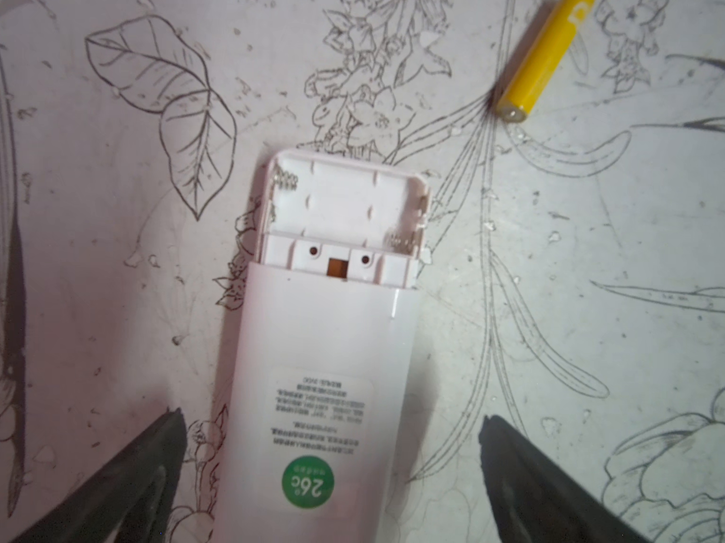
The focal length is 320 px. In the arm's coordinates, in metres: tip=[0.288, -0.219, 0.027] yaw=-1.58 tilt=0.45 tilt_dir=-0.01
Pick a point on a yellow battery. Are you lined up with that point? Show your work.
Yellow battery: pixel (572, 10)
Where the gripper would land: (328, 430)
Gap right in the picture ≈ 0.078 m
Gap up in the picture ≈ 0.123 m
Picture right, in the arm's axes = (cos(yaw), sin(yaw)) = (cos(-1.58), sin(-1.58)) = (-0.009, -1.000)
Picture up, in the arm's axes = (-sin(yaw), cos(yaw)) = (1.000, -0.009)
Move = gap right × picture right + gap up × picture up = 0.078 × (-0.009, -1.000) + 0.123 × (1.000, -0.009) = (0.122, -0.079) m
New position = tip + move = (0.288, -0.219) + (0.122, -0.079) = (0.410, -0.298) m
Distance to move = √(0.122² + (-0.079)²) = 0.145 m
Lined up (within 0.02 m)? 0.145 ≥ 0.02, so no
